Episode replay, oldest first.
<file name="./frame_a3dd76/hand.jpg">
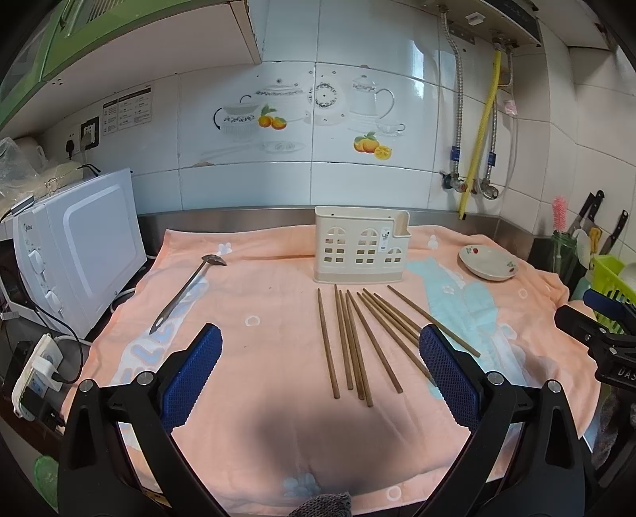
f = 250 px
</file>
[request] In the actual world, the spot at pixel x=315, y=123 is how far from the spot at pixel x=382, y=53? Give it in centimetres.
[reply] About 26.6 centimetres.
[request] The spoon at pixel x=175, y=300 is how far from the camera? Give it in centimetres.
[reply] About 39.0 centimetres.
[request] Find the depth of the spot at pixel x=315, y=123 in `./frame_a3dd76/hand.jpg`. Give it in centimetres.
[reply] About 50.7 centimetres.
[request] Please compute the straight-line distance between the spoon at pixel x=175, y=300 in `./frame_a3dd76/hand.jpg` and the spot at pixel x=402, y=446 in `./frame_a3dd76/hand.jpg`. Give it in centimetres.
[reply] About 42.6 centimetres.
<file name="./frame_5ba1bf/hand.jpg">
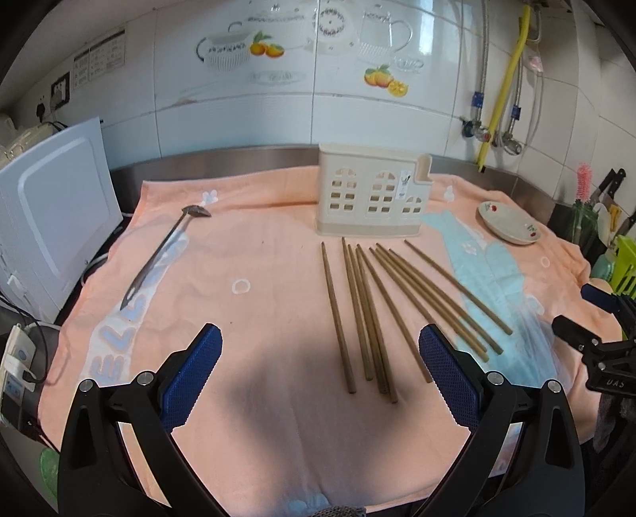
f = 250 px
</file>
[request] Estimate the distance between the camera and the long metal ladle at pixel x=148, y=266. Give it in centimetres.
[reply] About 30.3 centimetres.
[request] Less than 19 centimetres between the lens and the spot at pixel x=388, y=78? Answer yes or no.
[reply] No.
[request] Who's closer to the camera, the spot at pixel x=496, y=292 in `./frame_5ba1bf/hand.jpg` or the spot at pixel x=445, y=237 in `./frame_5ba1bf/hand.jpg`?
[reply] The spot at pixel x=496, y=292 in `./frame_5ba1bf/hand.jpg`.
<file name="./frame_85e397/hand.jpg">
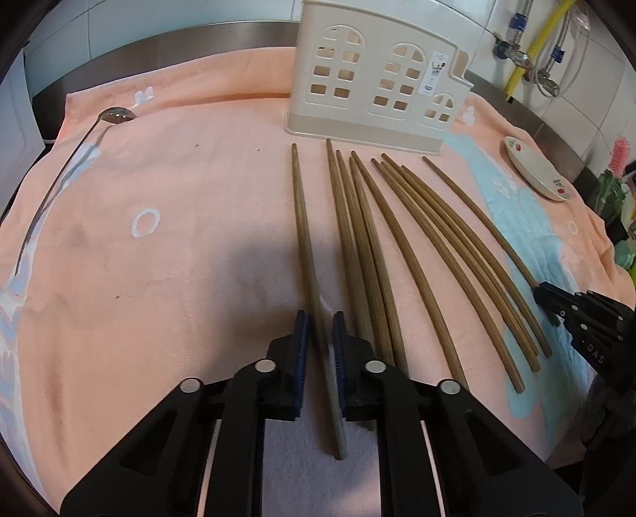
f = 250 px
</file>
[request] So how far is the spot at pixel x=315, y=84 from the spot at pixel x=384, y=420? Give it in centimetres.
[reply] About 24.2 centimetres.
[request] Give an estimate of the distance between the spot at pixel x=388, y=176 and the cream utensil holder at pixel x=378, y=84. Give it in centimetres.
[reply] About 9.3 centimetres.
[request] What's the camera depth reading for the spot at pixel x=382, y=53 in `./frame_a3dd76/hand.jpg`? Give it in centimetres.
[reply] About 43.3 centimetres.
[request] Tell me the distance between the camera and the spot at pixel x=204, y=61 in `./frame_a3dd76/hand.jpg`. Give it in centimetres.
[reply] About 34.5 centimetres.
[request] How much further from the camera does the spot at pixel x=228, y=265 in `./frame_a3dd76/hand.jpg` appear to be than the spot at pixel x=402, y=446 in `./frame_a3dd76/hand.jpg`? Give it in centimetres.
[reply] About 32.4 centimetres.
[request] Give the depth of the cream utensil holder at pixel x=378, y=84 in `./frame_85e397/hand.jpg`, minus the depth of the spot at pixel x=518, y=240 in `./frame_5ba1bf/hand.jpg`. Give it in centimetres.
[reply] -23.2 centimetres.
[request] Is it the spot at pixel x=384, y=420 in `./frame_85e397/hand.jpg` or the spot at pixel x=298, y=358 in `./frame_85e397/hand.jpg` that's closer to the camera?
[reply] The spot at pixel x=384, y=420 in `./frame_85e397/hand.jpg`.
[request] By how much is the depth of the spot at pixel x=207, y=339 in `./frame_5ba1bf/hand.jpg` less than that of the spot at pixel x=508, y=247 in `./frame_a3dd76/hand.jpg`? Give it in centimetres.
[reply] 54.5 centimetres.
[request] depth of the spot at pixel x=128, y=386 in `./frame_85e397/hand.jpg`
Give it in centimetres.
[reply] About 8.5 centimetres.
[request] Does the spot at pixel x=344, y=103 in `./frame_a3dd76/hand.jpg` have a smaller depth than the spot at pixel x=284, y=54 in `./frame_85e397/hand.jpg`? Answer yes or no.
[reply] No.
